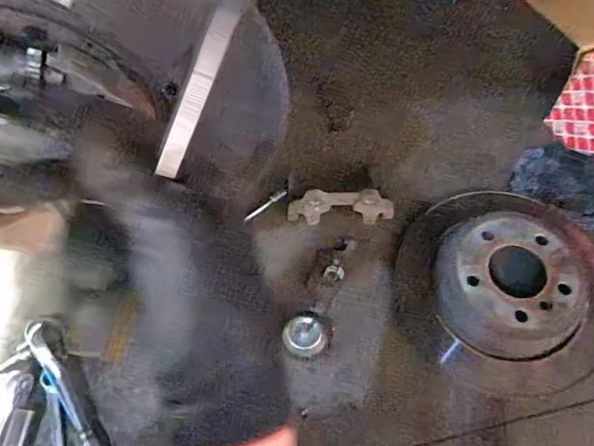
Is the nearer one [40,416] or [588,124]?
[40,416]

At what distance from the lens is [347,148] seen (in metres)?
0.812

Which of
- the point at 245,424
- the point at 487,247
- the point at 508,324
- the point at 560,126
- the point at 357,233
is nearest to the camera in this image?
the point at 245,424

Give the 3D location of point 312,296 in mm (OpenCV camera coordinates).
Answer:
(22, 103, 670)

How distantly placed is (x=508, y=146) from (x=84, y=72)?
68.6cm

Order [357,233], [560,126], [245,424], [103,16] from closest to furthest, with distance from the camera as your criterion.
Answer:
[245,424]
[103,16]
[357,233]
[560,126]

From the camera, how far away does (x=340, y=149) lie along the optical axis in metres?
0.817

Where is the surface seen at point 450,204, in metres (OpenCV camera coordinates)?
(0.223, -0.027, 0.698)

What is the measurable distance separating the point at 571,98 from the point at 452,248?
1.070 feet

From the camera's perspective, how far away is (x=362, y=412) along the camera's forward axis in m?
0.635

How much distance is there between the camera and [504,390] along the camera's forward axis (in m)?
0.662

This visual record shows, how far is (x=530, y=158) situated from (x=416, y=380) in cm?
41.1

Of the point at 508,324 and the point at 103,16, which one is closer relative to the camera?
the point at 103,16

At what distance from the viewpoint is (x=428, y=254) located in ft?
2.185

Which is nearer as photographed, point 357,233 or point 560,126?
point 357,233

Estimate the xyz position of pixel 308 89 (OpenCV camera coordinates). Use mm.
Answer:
(21, -245, 904)

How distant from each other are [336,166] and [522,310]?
0.364 metres

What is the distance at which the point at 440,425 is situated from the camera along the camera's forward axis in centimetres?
58.2

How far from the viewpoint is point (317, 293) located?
0.670 m

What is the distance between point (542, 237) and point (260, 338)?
545 millimetres

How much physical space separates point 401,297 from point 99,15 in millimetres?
504

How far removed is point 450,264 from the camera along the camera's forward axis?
63.3 centimetres

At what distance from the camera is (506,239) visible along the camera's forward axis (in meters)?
0.648
